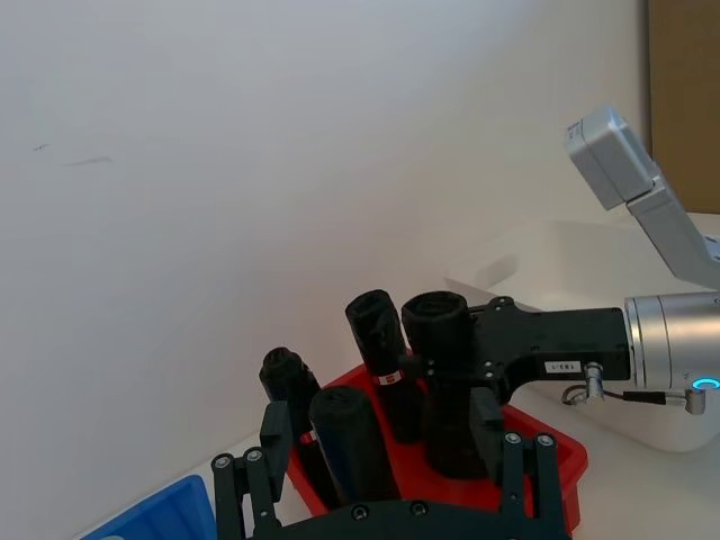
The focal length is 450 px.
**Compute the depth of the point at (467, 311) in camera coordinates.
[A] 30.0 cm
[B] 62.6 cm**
[A]

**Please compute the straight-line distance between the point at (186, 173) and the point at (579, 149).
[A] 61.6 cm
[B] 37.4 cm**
[B]

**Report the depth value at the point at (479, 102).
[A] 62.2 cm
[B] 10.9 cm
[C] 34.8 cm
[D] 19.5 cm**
[A]

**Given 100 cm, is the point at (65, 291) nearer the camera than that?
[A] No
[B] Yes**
[B]

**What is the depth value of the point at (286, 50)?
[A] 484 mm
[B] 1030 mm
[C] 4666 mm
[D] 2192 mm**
[A]

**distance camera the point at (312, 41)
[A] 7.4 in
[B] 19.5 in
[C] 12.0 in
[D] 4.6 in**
[B]

